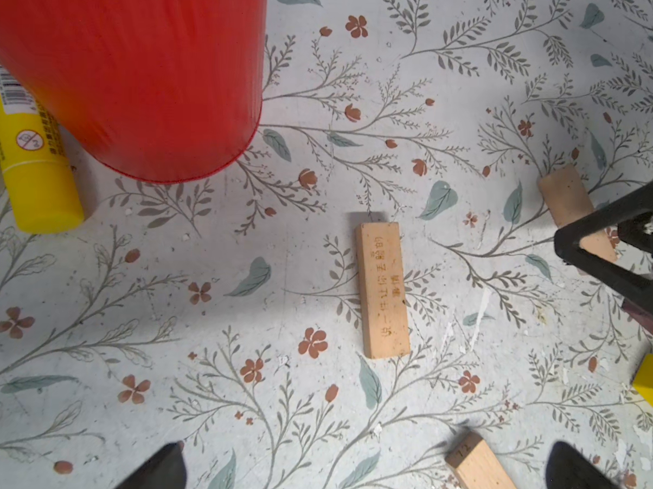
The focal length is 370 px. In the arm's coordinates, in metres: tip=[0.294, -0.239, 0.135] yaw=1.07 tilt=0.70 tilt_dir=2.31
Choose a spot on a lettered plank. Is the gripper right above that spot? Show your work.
Lettered plank: pixel (382, 291)
Spot straight below the gripper: (304, 393)
Gap right in the image ≈ 0.043 m
Gap up in the image ≈ 0.054 m
Image right, in the arm's axes = (cos(yaw), sin(yaw)) = (cos(1.07), sin(1.07)) = (0.480, 0.877)
Image up, in the arm's axes = (-sin(yaw), cos(yaw)) = (-0.877, 0.480)
Move = gap right × image right + gap up × image up = 0.043 × (0.480, 0.877) + 0.054 × (-0.877, 0.480) = (-0.027, 0.064) m
Goal = tip + move = (0.294, -0.239) + (-0.027, 0.064) = (0.267, -0.175) m
Distance to move = √((-0.027)² + 0.064²) = 0.069 m
Lined up (within 0.02 m)? 0.069 ≥ 0.02, so no
